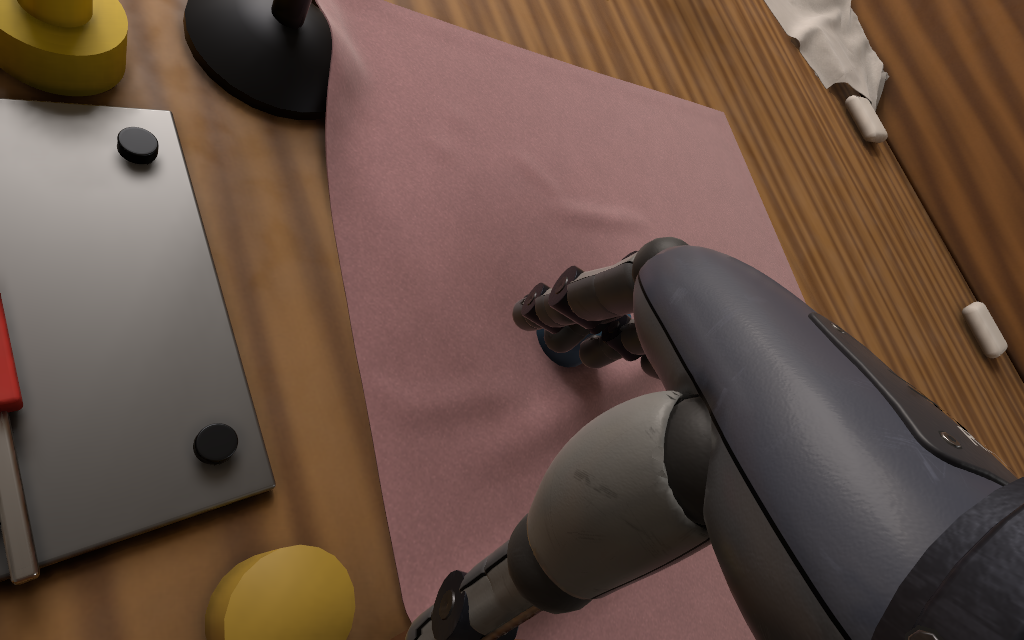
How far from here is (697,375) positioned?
0.099 meters

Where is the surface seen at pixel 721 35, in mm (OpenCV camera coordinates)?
(328, -446, 877)

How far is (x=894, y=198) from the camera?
1068 millimetres

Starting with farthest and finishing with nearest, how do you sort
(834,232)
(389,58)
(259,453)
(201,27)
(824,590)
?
(834,232) > (389,58) > (201,27) > (259,453) > (824,590)

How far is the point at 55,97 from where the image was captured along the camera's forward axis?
29.2 centimetres

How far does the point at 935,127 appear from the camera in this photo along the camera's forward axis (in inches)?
44.00

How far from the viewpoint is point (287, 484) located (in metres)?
0.285

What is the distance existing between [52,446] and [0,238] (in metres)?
0.098

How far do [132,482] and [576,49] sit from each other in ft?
1.867

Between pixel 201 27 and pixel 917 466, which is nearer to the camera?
pixel 917 466

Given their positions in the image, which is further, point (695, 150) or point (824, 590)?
point (695, 150)

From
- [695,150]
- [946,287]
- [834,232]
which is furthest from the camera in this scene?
[946,287]

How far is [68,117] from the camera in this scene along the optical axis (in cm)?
28.5

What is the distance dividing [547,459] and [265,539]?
0.592ft

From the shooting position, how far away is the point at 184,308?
28.1 centimetres

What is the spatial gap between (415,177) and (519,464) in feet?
0.712

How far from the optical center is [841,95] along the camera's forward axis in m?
1.131

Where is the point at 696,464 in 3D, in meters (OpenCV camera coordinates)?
(0.030, 0.024, 0.091)

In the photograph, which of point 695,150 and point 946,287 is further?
point 946,287

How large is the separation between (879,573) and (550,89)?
1.807 ft

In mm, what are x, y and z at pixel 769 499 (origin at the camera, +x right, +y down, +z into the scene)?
(35, 24, 76)

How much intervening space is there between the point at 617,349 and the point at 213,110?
0.289 m

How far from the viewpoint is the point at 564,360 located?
0.412 m
